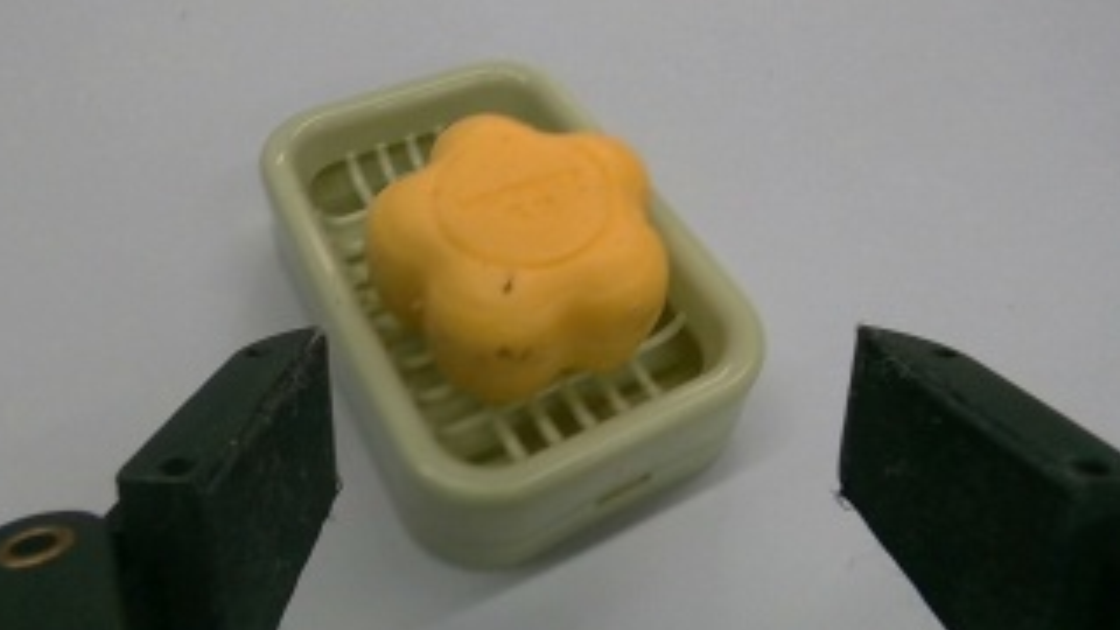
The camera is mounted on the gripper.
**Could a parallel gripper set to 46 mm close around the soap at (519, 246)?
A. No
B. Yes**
A.

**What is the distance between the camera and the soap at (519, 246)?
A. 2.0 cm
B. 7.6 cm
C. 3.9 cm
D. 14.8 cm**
D.

